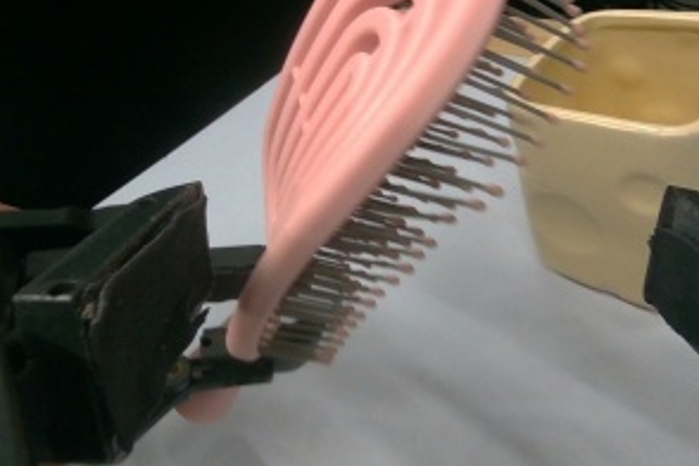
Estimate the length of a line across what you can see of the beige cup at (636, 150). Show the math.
True size ≈ 13.0 cm
Edge pixels: (623, 299), (649, 12)
Size in the image = √((649 − 623)² + (299 − 12)²) = 288 px
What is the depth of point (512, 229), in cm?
30.6
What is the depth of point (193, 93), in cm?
117.9
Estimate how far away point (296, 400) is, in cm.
26.8
